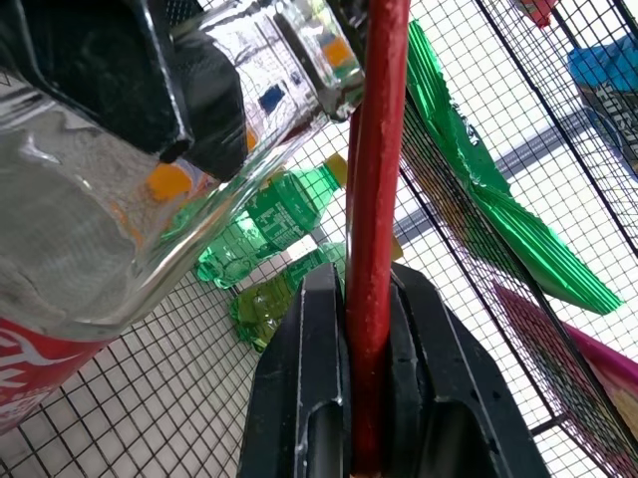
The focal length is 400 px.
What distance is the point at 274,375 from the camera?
0.06m

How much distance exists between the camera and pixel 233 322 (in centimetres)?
34.9

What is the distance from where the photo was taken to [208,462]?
22.0 centimetres

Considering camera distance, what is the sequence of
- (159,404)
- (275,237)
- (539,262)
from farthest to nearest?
(275,237) > (159,404) > (539,262)

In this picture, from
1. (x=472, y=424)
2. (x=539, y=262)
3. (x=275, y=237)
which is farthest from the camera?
(x=275, y=237)

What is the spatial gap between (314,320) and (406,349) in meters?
0.02

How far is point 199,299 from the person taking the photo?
0.32 m

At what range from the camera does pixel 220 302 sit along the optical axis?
1.138 feet

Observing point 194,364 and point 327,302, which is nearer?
point 327,302

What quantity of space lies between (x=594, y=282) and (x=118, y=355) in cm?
23.0

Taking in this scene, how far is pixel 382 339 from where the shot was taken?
2.52 inches

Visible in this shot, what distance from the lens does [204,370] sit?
0.866ft

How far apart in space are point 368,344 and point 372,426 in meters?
0.01

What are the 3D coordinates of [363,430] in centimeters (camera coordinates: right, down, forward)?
(0.8, 3.2, 6.5)

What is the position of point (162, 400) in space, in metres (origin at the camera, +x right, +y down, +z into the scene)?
(-0.084, 0.089, 0.215)

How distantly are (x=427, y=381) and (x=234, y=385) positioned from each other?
0.25 metres

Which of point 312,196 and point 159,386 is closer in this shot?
point 159,386

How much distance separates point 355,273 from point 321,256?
0.30 m

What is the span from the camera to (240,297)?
0.35m

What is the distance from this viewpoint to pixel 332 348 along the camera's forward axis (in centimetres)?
6.5

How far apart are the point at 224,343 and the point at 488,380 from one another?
27.5 cm

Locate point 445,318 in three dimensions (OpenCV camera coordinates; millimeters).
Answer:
(23, 14, 70)

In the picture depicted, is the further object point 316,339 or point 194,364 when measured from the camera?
point 194,364
